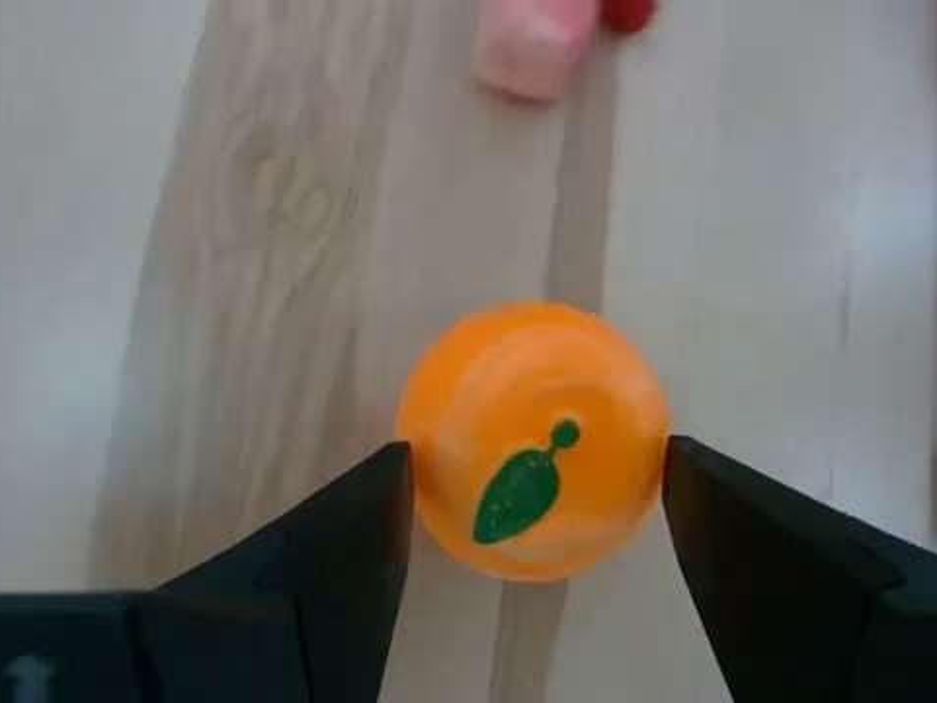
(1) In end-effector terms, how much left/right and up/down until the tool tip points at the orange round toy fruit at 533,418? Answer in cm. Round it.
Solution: 0 cm to the left and 1 cm up, roughly.
